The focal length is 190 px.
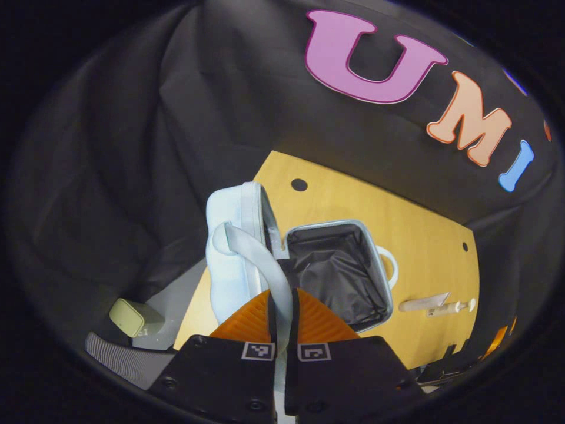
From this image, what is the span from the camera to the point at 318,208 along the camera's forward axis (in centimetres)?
55.1

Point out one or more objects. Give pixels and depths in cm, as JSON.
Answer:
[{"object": "suitcase handle", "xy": [261, 258], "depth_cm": 12.4}]

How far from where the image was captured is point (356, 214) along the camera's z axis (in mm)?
555

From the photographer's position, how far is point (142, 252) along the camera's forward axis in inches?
25.81

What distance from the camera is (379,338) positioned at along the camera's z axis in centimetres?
6.3

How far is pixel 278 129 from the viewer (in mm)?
545

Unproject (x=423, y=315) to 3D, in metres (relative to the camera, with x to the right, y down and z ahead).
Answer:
(0.431, 0.362, 0.368)

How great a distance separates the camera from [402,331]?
1.138 feet

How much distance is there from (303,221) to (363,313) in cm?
32.2

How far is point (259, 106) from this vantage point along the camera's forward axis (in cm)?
47.4

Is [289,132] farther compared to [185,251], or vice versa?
[185,251]

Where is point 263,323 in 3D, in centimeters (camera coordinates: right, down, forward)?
(-1.2, 7.4, 9.3)

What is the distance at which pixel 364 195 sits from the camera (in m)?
0.611

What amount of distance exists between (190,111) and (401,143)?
673mm

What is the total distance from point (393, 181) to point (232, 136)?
60.5 cm

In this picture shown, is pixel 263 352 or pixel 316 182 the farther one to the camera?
pixel 316 182

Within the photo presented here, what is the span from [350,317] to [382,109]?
598mm

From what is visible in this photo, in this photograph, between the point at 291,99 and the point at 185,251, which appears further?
the point at 185,251
